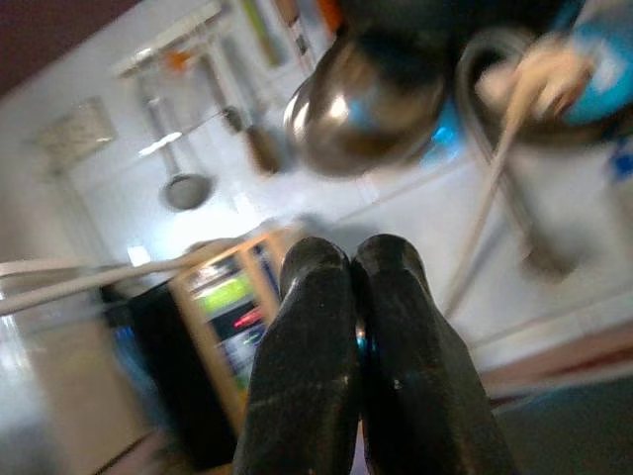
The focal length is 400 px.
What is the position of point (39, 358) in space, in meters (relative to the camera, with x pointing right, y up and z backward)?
(-0.246, -0.107, -0.350)

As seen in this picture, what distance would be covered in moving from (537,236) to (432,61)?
0.24 m

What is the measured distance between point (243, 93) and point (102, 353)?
1.352 ft

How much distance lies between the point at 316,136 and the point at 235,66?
8.02 inches

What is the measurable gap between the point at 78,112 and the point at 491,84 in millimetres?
666

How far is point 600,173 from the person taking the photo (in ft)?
1.66

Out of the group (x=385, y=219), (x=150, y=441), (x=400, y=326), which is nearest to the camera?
(x=400, y=326)

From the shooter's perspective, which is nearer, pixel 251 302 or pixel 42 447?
pixel 42 447

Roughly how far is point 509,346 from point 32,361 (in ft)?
1.78

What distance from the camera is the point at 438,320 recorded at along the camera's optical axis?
6.7 centimetres

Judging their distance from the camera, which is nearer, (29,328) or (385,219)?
(29,328)

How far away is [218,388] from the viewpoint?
1.500ft

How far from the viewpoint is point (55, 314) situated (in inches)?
14.95

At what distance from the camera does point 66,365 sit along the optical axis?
36.8 centimetres

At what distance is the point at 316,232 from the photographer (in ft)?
1.96

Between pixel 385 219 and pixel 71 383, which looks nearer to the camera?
pixel 71 383

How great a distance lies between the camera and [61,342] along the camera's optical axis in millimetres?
374

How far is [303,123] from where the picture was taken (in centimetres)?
52.9

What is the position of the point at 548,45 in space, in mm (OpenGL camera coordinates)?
(200, 167, -346)

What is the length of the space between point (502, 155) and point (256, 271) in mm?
296

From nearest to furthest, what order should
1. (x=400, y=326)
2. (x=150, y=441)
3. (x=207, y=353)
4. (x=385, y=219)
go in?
(x=400, y=326)
(x=150, y=441)
(x=207, y=353)
(x=385, y=219)

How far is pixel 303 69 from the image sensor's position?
587 millimetres

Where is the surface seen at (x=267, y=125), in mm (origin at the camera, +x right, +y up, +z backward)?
(-79, 171, -611)
